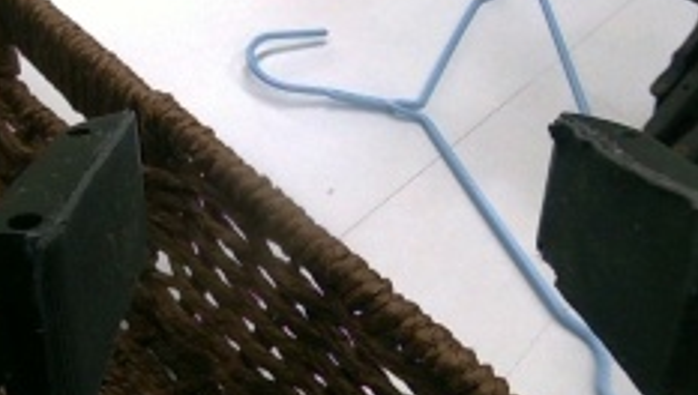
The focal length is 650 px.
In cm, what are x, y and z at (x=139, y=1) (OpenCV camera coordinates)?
(-12.3, -11.5, 37.5)

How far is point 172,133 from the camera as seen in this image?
0.17 meters

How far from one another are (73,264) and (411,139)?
279 mm

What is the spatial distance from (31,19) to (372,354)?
140mm

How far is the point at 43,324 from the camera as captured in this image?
0.249 feet

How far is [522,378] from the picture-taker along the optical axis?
0.881 ft

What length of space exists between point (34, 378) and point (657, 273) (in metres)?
0.08

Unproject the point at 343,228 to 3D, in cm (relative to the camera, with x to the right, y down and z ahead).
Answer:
(-0.3, 1.5, 29.9)

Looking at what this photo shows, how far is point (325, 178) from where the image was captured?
12.47 inches

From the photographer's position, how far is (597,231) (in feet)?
0.34

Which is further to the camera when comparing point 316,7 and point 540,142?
point 316,7

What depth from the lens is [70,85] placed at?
7.49 inches

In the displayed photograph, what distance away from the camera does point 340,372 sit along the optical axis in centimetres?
15.9

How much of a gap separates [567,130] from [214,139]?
0.09 m

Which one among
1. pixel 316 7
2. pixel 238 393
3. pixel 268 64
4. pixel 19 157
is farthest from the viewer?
pixel 316 7

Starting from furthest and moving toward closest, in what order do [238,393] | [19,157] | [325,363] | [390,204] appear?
[390,204] → [19,157] → [238,393] → [325,363]

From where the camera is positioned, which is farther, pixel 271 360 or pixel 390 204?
pixel 390 204

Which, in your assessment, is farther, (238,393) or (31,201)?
(238,393)

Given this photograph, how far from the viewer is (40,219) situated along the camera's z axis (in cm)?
7.7

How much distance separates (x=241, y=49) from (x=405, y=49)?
10.0 centimetres

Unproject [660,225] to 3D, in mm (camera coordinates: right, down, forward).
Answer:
(41, 4, 88)

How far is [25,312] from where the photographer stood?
2.97 inches
